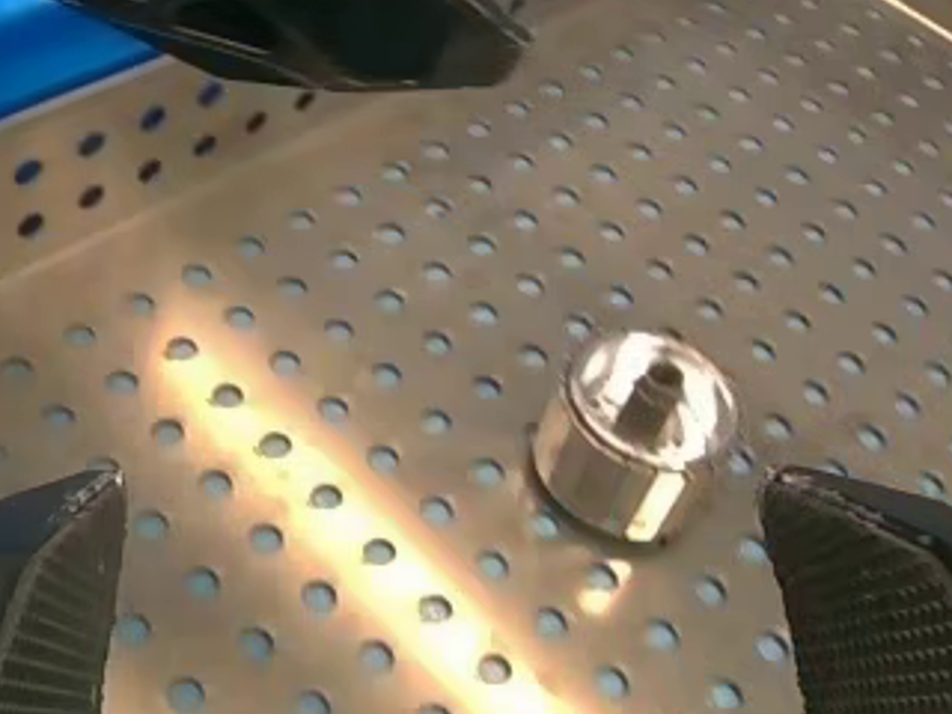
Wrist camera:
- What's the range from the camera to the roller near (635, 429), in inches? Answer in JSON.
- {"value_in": 8.8}
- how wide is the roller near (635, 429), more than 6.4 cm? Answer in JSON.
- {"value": false}
